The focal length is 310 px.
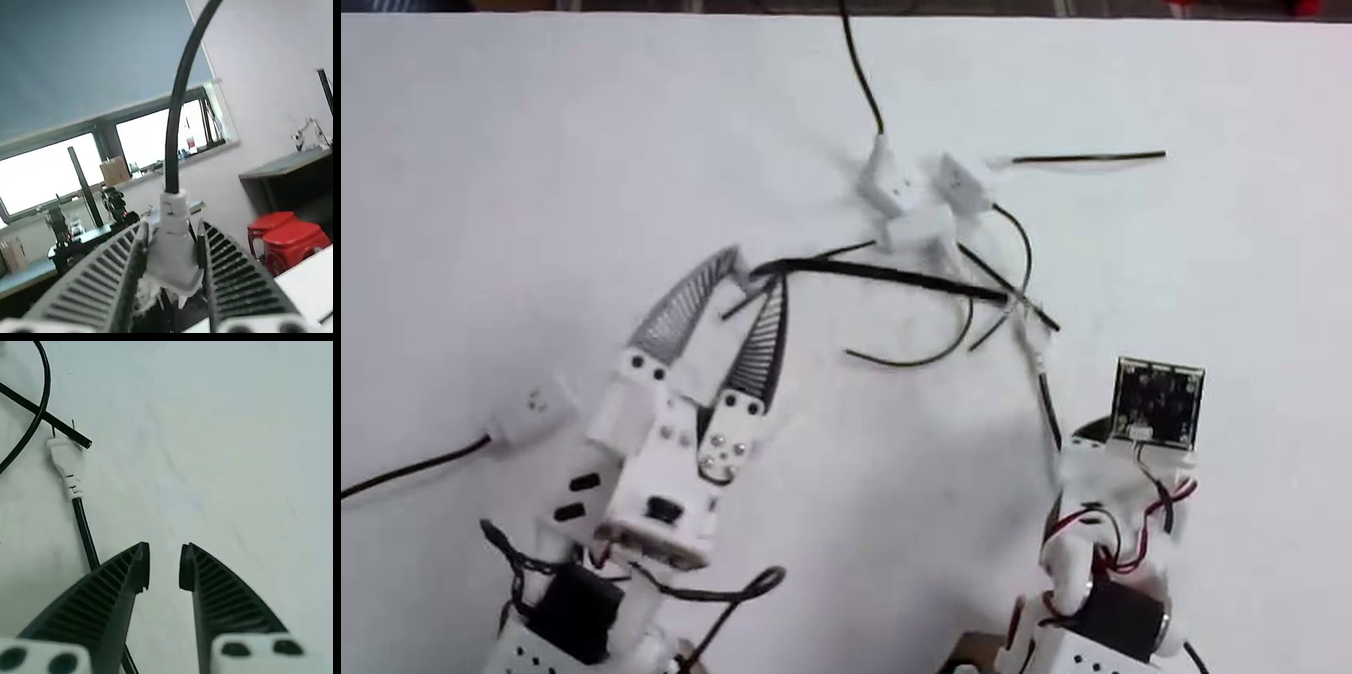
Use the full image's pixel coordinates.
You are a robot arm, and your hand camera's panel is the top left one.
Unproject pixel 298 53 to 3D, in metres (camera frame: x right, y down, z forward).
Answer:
(0.861, -0.739, 2.063)

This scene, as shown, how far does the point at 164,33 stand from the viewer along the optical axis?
1811 millimetres

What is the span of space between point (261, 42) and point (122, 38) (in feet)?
2.918

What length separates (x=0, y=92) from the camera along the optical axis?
5.302ft

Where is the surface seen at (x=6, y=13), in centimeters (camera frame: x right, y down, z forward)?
(-82.9, -79.7, 162.5)

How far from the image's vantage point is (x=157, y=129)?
194.1 cm

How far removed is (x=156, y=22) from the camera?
1803 millimetres

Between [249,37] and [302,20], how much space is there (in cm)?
40.5

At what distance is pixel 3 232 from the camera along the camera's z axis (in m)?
1.598

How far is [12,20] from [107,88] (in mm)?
586

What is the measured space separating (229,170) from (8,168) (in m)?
1.275

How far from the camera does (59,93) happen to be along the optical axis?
168.2cm

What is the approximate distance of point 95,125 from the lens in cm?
182.7

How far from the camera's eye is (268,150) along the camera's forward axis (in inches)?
79.00

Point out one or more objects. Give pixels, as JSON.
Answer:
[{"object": "white two-prong plug", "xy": [173, 260]}]
